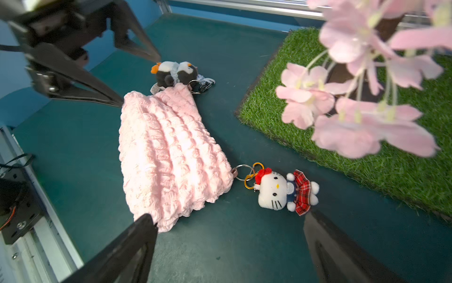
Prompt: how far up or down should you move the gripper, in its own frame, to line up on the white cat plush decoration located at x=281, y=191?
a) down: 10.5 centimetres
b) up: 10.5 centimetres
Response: a

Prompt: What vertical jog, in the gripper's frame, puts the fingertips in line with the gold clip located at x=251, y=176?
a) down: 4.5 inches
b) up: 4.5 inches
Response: a

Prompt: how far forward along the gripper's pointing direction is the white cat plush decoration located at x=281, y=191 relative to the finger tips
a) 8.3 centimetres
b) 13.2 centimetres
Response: b

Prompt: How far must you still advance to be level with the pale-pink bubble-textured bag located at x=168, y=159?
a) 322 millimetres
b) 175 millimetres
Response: b

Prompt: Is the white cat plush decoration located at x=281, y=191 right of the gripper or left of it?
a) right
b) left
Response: a

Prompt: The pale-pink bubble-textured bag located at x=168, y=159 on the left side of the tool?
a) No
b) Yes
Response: b

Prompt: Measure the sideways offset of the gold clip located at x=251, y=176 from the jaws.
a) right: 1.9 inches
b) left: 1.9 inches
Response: a

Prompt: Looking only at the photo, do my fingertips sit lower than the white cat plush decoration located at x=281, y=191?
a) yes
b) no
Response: a

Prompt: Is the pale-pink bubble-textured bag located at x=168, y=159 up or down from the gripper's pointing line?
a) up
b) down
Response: b

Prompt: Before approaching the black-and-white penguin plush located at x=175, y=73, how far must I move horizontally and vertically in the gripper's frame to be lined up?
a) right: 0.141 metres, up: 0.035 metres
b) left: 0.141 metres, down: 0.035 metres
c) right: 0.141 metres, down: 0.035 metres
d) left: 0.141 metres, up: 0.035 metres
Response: d

